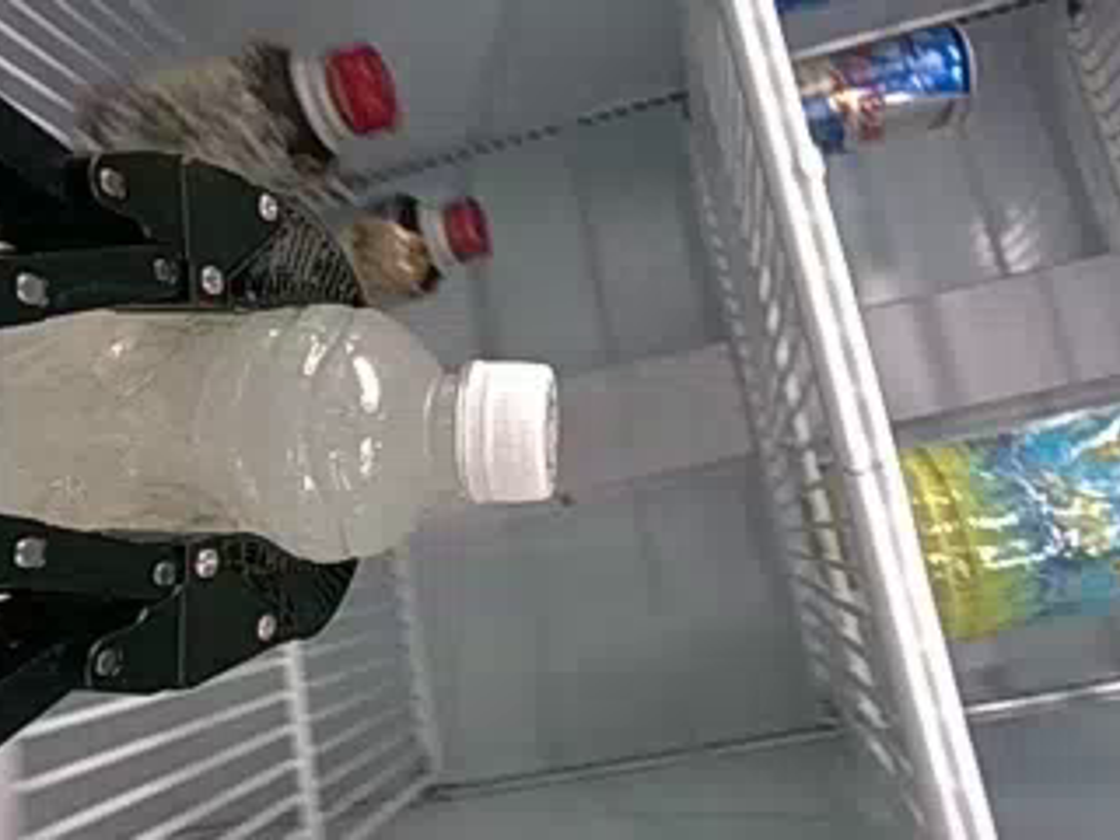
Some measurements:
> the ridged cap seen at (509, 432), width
2.2 centimetres
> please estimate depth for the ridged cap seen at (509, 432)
15.5 centimetres
